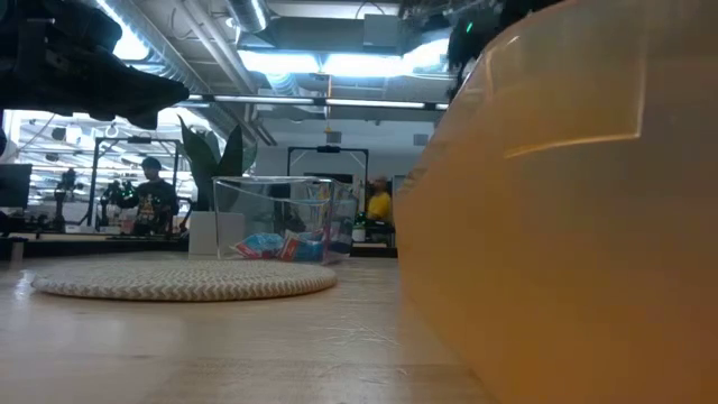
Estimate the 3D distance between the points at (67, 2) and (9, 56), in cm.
8.0
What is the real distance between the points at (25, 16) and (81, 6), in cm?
6.8
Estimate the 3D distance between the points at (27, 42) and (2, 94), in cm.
11.6
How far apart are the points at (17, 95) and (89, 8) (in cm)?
11.4
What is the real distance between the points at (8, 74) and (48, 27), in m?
0.108
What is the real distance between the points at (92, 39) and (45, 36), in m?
0.096
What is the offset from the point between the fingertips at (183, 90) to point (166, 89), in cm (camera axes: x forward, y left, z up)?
-1.3, 1.1, -0.3
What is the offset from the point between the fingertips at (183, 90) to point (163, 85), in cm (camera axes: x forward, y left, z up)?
-1.4, 1.4, 0.0
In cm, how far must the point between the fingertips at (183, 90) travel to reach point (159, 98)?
2.5
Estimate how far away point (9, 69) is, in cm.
36.0
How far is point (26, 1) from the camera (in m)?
0.379
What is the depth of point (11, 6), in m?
0.371
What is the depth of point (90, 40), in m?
0.383
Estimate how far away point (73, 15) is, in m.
0.365
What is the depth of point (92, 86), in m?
0.350
